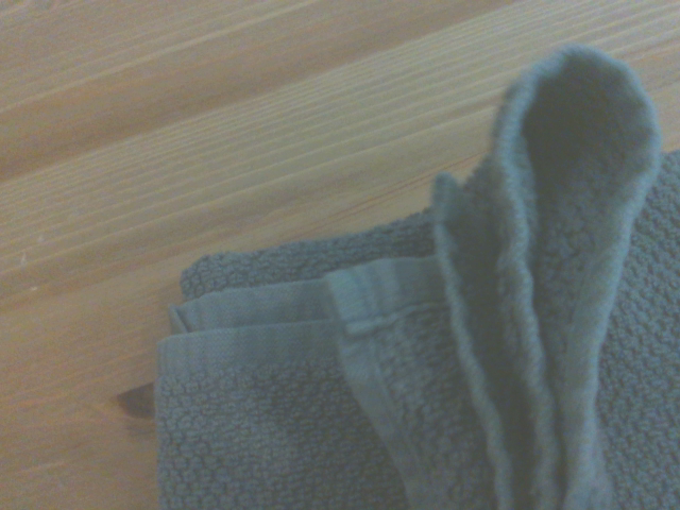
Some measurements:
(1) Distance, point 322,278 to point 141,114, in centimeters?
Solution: 11.7 cm
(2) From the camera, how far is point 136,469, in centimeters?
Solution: 23.5 cm
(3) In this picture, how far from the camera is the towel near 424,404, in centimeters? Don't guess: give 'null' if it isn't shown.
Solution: 20.2 cm
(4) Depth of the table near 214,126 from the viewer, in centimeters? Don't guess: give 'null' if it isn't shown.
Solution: 27.4 cm
